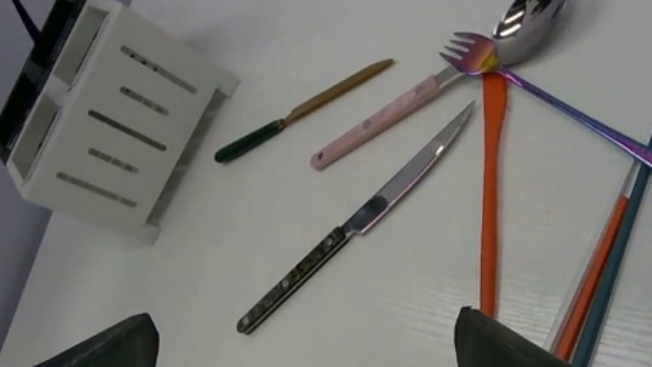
I want to know the distance between the gripper fingertips and the silver spoon @ (520, 32). -> 9.8 in.
How far in front of the tool tip does the dark-handled gold knife @ (244, 144) sit along the gripper's pointing direction, ignoring sideways offset? -> 12.2 in.
Compute the distance between the fingertips and the purple fork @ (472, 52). -> 10.2 in.
Looking at this frame, how far are the fingertips from the silver knife @ (418, 166)? -> 9.1 in.
